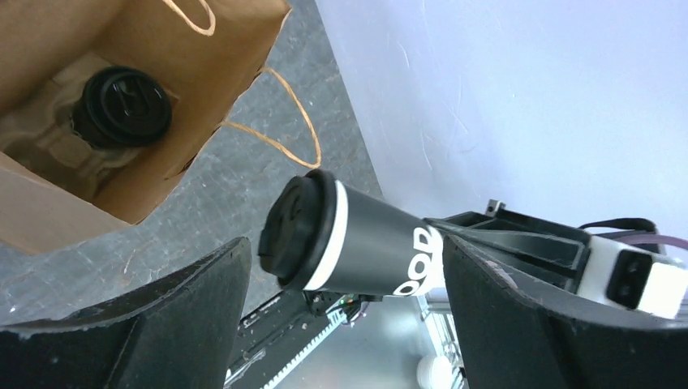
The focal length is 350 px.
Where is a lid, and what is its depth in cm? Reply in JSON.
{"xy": [125, 100], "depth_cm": 39.4}
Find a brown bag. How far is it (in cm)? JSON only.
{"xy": [127, 32], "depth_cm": 41.4}
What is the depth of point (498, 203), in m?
0.341
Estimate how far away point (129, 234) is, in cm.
47.4
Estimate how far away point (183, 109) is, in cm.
43.9
